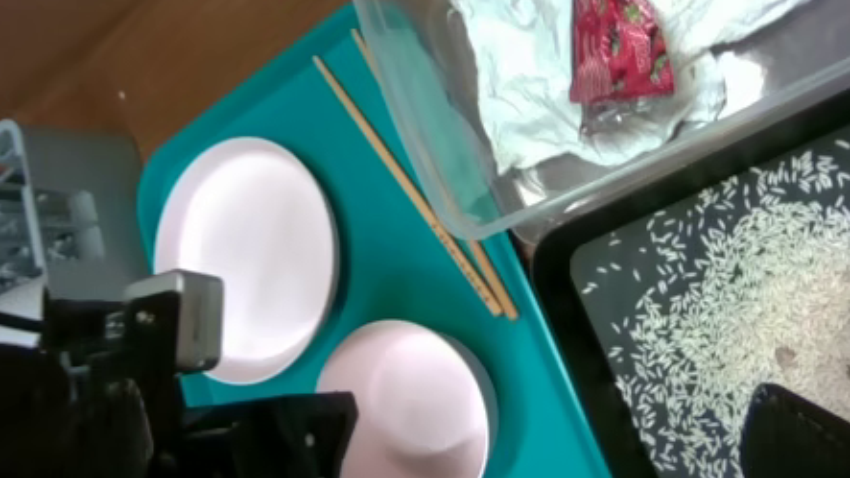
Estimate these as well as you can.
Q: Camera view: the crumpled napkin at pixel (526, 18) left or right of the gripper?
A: Right
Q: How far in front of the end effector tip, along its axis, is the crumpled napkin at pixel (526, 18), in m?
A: 0.319 metres
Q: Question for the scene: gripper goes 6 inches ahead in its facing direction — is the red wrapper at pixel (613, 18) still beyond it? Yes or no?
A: Yes
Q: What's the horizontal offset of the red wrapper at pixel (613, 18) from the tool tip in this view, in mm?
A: 89 millimetres right
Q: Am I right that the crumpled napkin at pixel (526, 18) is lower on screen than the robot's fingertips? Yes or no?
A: No
